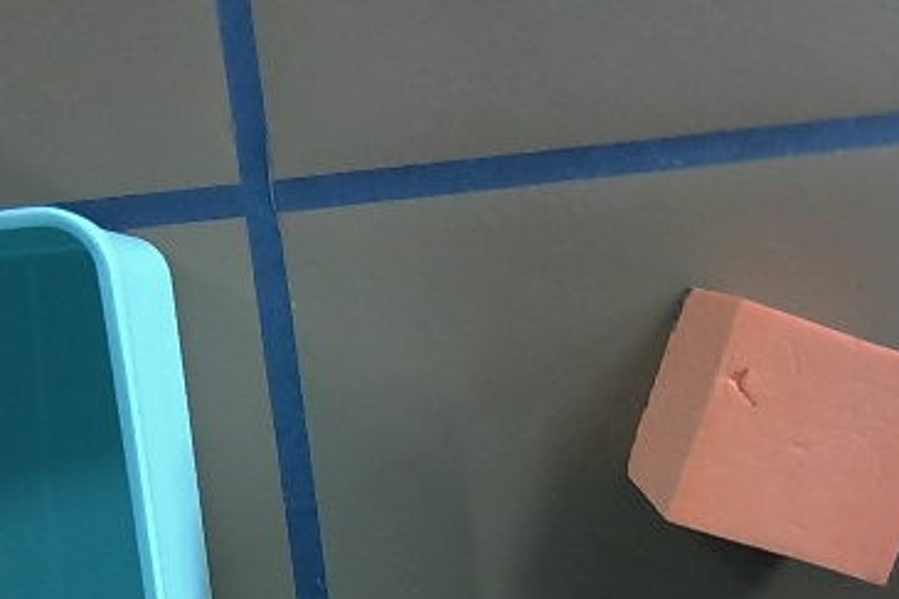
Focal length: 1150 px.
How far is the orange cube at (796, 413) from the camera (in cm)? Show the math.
True span ≈ 5.9 cm
Edge pixels: (753, 543), (825, 329)
Apparent span = √((825 - 753)² + (543 - 329)²) = 226 px
Distance from the camera = focal length · true span / apparent span = 1150 · 5.9 / 226 = 30.0 cm
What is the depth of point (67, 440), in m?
0.343
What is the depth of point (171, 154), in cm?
33.5
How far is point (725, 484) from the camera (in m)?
0.297
